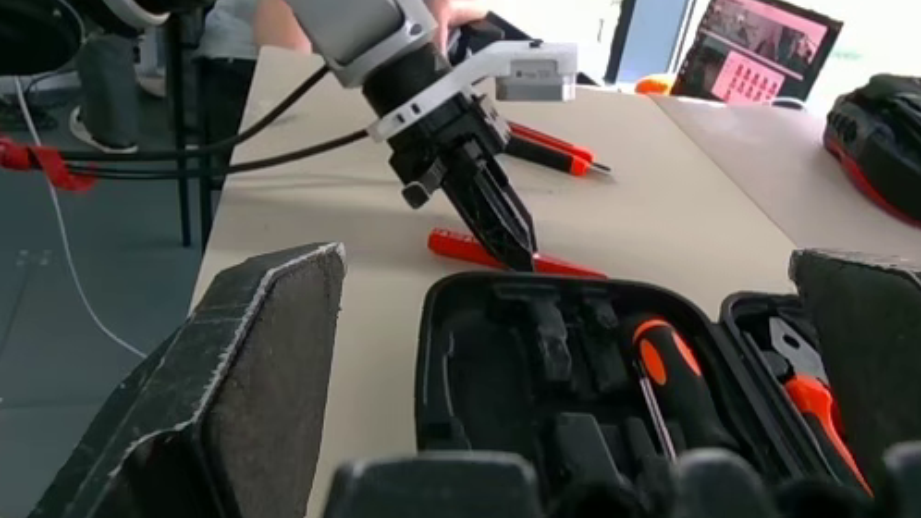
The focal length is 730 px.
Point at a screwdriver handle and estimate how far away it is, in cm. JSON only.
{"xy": [664, 352], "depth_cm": 32.0}
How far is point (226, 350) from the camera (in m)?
0.064
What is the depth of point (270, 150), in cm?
47.6
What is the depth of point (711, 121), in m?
0.736
